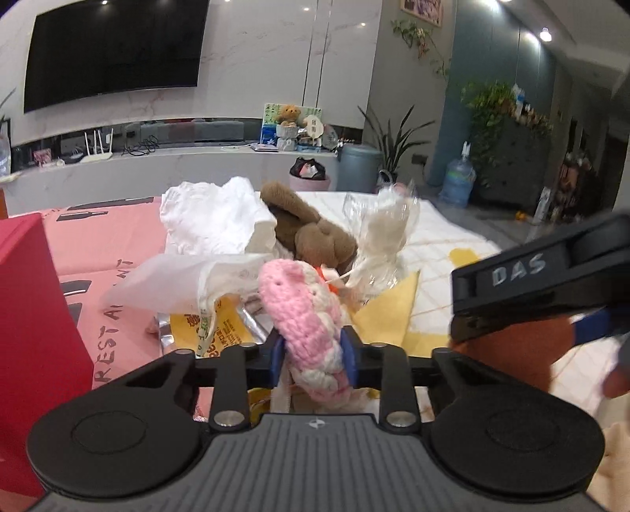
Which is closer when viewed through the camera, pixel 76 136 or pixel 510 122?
pixel 76 136

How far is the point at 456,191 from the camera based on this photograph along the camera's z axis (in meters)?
2.317

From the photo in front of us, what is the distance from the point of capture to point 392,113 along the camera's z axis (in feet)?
6.536

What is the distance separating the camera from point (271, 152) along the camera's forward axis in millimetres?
1608

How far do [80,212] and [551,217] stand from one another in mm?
4501

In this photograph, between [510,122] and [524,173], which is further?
[524,173]

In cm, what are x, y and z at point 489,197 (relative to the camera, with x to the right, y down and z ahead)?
(172.0, -67.2, 250.5)

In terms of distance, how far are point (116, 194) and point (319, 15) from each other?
1668 mm

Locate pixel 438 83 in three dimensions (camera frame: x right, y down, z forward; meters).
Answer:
(1.031, -1.524, 1.974)

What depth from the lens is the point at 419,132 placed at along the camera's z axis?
216.9 cm

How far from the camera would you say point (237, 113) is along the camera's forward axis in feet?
5.308

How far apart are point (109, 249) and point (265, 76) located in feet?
5.535

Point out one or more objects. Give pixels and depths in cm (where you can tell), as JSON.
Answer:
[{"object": "white cloth", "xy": [217, 221]}, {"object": "pink mat", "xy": [106, 252], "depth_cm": 30.6}, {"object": "brown plush toy", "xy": [311, 232]}, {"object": "yellow printed packet", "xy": [221, 331], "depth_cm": 19.9}, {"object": "red box", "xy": [36, 323]}, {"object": "yellow cloth", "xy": [390, 315], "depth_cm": 25.0}]

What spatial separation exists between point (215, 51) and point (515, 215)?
122.42 inches

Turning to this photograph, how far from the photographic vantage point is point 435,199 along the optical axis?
240.3cm

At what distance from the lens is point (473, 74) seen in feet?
6.622

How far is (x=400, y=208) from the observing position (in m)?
0.255

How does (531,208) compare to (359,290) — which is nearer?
(359,290)
